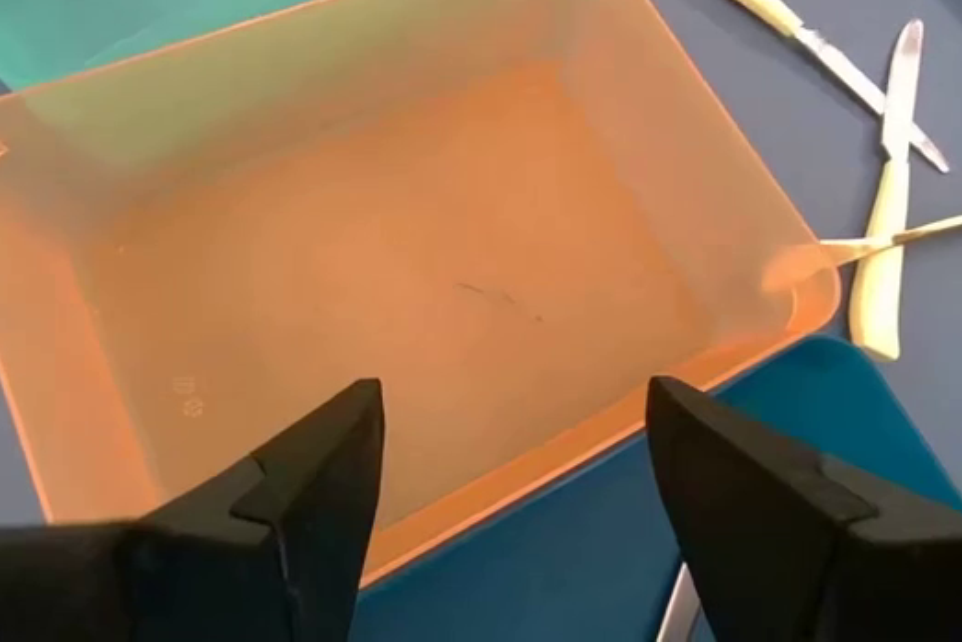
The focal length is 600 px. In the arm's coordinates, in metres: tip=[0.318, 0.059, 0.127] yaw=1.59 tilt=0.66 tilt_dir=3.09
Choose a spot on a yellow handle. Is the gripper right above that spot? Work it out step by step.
Yellow handle: pixel (784, 19)
Going straight down, the gripper lands at: (478, 456)
Error right in the image: about 0.163 m
Error up in the image: about 0.228 m
Image right, in the arm's axes = (cos(yaw), sin(yaw)) = (cos(1.59), sin(1.59)) = (-0.019, 1.000)
Image up, in the arm's axes = (-sin(yaw), cos(yaw)) = (-1.000, -0.019)
Move = error right * image right + error up * image up = 0.163 * (-0.019, 1.000) + 0.228 * (-1.000, -0.019) = (-0.231, 0.159) m
New position = tip + move = (0.318, 0.059) + (-0.231, 0.159) = (0.087, 0.218) m
Length of the move = sqrt((-0.231)^2 + 0.159^2) = 0.280 m
Lined up (within 0.02 m)? 0.280 >= 0.02, so no
